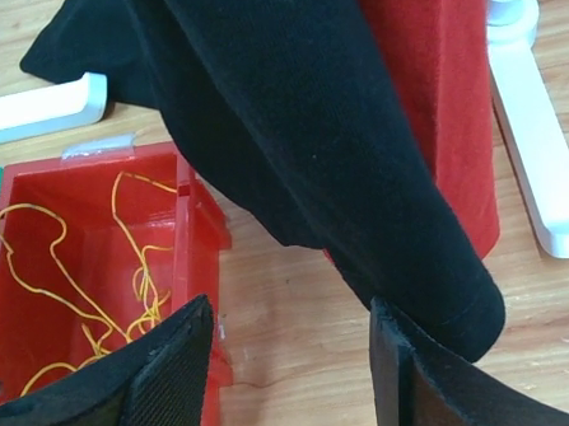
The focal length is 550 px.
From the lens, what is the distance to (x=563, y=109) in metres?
0.363

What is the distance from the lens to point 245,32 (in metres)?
0.103

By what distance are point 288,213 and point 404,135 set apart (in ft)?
0.321

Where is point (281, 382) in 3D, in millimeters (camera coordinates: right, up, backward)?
(-1, -101, -323)

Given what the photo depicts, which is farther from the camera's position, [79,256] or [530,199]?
[79,256]

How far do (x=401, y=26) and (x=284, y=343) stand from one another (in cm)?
25.0

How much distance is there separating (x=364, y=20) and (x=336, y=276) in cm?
25.0

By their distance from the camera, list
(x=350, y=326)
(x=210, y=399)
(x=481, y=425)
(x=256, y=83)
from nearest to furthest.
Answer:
(x=481, y=425) → (x=256, y=83) → (x=210, y=399) → (x=350, y=326)

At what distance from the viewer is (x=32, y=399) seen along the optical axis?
80 millimetres

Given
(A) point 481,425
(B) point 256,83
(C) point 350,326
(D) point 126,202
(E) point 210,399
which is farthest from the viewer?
(D) point 126,202

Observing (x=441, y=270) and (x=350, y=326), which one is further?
(x=350, y=326)

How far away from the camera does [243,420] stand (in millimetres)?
318

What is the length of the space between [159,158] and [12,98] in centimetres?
19.8

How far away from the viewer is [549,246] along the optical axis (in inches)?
12.13

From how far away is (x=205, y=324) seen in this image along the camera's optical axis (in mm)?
136

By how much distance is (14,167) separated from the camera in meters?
0.335

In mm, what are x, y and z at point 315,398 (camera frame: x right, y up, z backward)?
(18, -109, -315)

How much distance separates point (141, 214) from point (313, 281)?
126mm

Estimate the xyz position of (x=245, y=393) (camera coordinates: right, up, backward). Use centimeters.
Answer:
(-2.3, -10.9, -32.5)

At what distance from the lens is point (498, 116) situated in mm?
361

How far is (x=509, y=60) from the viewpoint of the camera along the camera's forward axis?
36.3cm

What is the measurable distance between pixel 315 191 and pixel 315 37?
0.033m

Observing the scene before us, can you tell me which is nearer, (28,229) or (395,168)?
(395,168)
